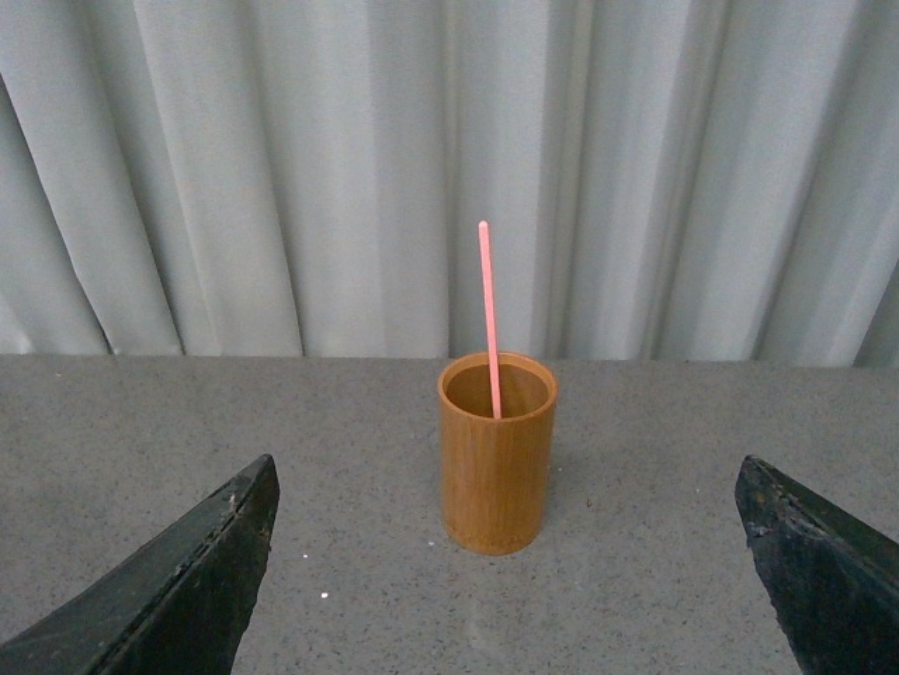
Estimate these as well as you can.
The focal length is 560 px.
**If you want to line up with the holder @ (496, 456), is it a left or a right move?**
Right.

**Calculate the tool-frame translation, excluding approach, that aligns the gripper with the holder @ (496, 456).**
2.1 centimetres to the right and 17.5 centimetres down.

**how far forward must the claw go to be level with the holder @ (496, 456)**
20.2 centimetres.

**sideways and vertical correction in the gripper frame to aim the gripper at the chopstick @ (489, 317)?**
2.0 centimetres to the right and 11.8 centimetres down.

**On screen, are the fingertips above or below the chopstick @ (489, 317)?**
Below.

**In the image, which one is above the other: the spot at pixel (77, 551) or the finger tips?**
The finger tips.

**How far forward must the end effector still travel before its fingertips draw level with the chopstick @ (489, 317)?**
28.9 centimetres.

